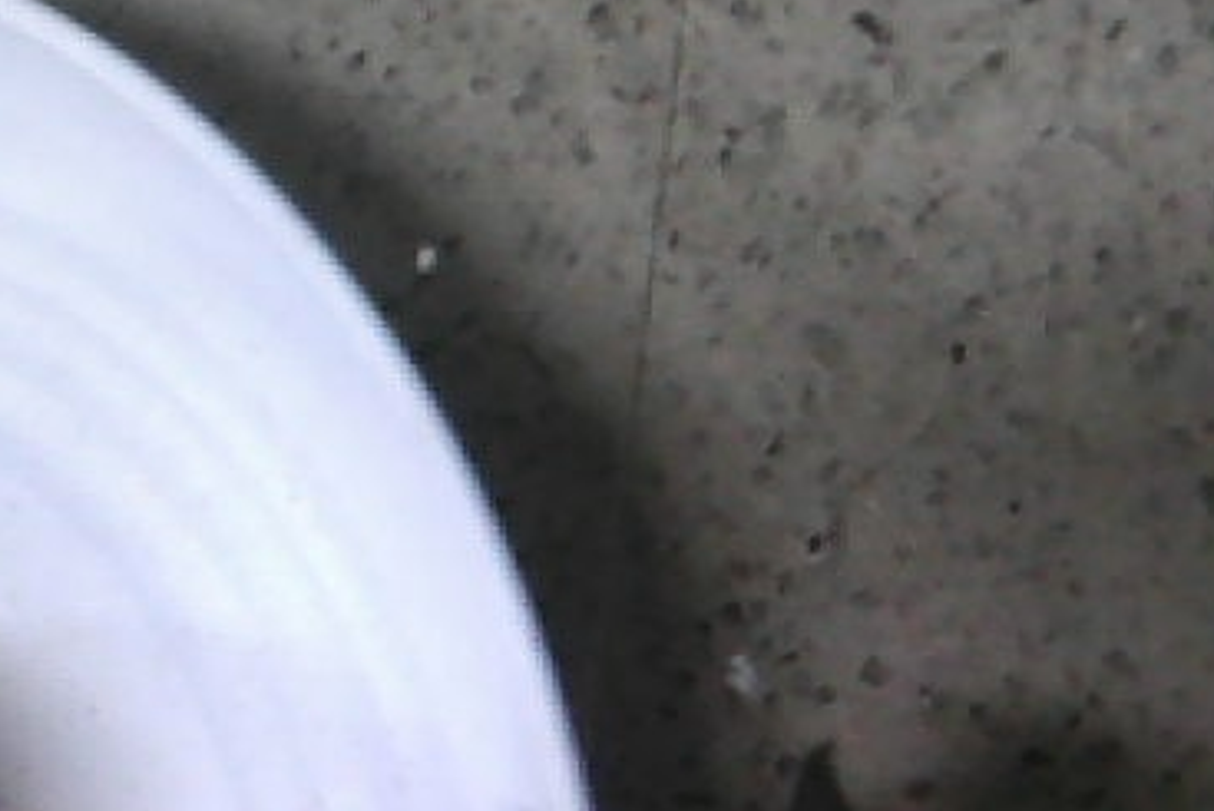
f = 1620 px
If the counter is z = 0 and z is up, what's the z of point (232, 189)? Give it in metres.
0.033
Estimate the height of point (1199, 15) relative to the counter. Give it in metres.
0.000
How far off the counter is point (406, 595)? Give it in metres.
0.021
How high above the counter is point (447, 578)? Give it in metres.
0.028
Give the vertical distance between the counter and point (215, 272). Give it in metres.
0.026
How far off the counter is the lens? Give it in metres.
0.145
